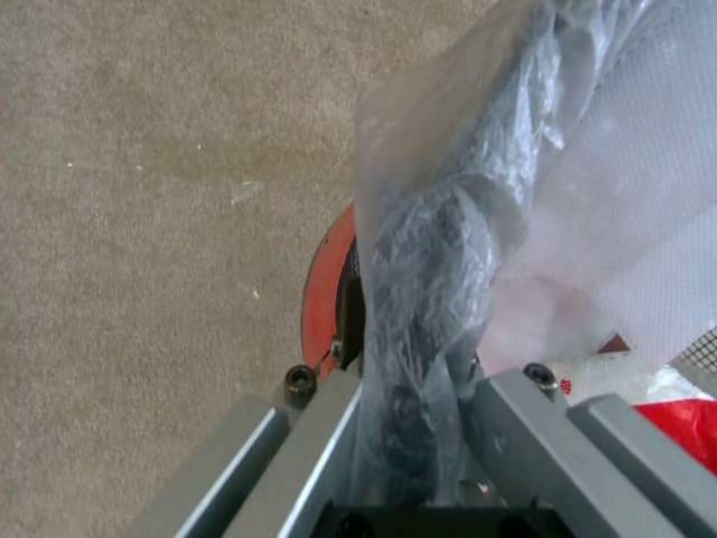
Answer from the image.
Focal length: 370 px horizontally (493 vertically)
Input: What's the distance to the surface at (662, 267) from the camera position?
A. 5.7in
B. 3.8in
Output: A. 5.7in
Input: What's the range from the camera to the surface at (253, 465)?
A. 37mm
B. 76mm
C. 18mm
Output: B. 76mm
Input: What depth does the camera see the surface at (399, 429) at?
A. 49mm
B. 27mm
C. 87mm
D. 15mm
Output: C. 87mm
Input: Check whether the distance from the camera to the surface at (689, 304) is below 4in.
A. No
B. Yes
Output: A. No
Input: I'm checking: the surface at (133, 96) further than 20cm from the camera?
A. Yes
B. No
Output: A. Yes
